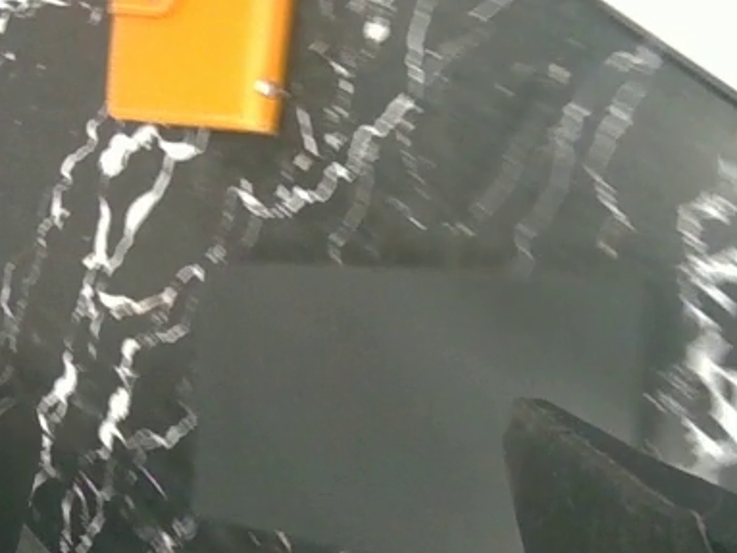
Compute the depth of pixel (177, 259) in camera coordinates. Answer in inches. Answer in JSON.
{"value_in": 13.7}
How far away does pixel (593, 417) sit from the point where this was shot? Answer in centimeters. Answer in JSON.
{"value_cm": 25.2}
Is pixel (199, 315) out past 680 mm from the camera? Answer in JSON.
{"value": false}
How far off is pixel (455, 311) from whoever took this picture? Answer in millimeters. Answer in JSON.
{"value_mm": 270}
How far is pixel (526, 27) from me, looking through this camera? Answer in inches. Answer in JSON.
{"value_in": 11.2}
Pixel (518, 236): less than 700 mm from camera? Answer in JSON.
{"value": true}
